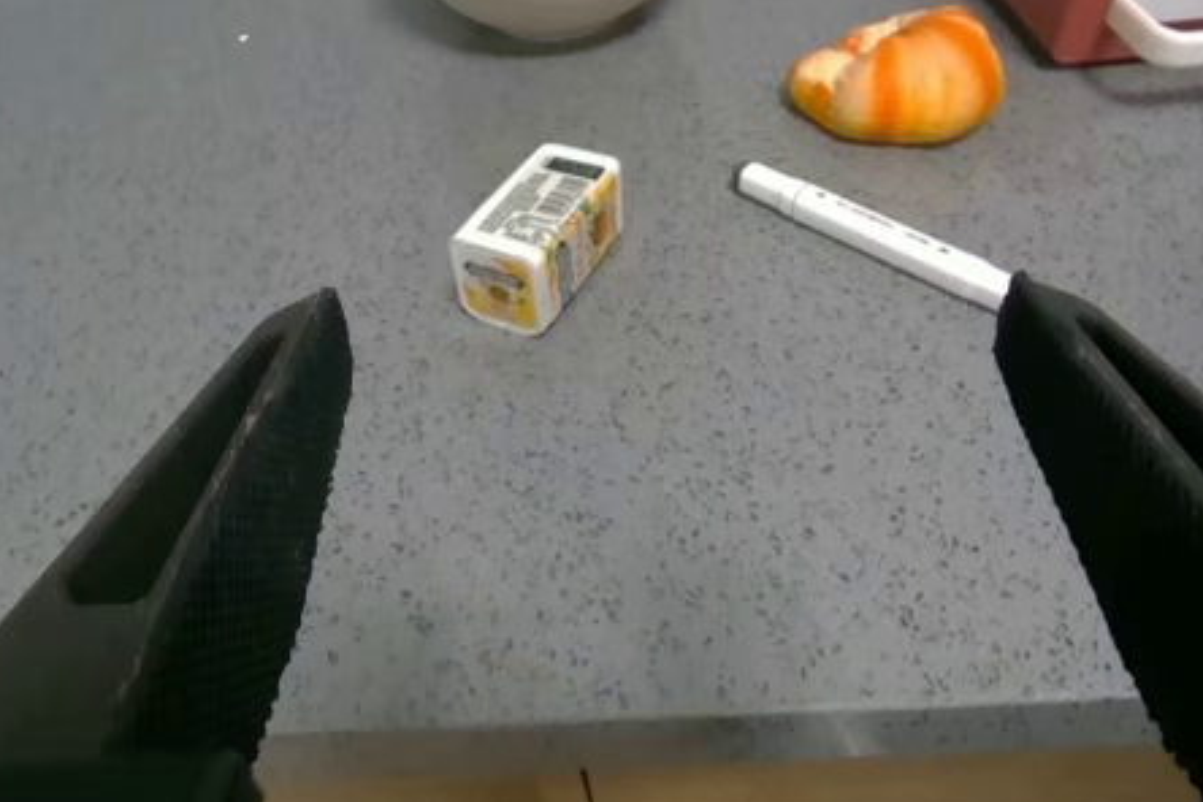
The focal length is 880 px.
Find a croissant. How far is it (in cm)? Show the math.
Position in the image: (906, 85)
Opposite edges: (807, 113), (996, 55)
Size in pixels = sqrt((996 - 807)**2 + (113 - 55)**2) = 198 px
Actual size ~ 9.2 cm
Depth = focal length * actual size / size in pixels = 880 * 9.2 / 198 = 40.9 cm
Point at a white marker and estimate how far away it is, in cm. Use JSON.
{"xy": [803, 201], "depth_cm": 39.5}
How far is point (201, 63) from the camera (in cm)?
55.7
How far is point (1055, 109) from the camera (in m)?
0.456
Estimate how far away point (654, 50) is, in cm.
53.0
